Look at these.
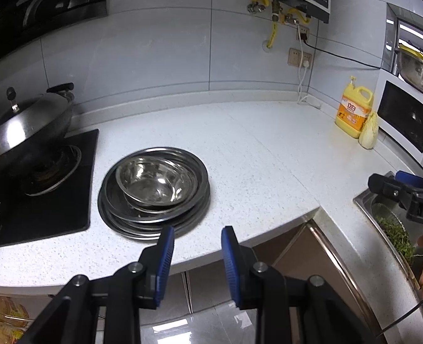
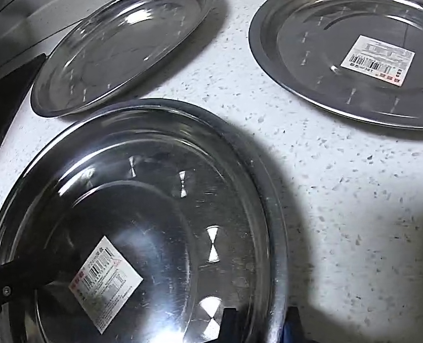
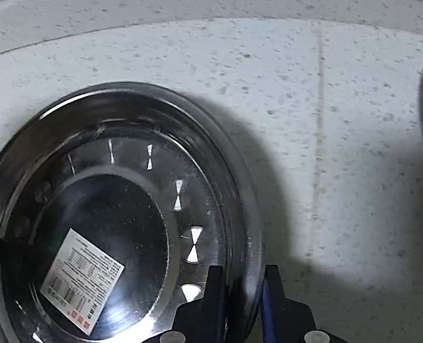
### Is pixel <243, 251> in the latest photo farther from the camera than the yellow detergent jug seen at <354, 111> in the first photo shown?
nope

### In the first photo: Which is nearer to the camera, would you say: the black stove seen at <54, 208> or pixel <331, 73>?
the black stove seen at <54, 208>

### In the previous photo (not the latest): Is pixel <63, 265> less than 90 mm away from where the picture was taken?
nope

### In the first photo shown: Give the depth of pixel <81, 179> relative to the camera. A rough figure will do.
365 mm

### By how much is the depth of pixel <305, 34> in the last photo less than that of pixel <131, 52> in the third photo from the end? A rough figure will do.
308 mm

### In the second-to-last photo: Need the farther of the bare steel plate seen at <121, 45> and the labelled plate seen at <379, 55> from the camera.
the bare steel plate

